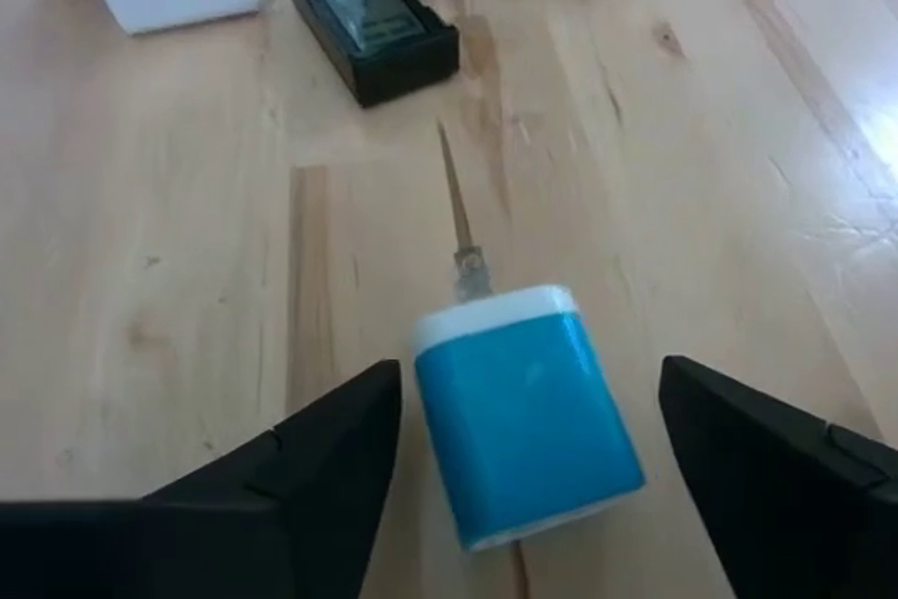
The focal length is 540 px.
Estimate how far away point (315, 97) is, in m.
0.169
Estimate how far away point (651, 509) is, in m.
0.113
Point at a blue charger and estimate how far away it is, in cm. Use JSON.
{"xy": [537, 460], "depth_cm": 8.8}
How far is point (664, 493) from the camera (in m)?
0.115
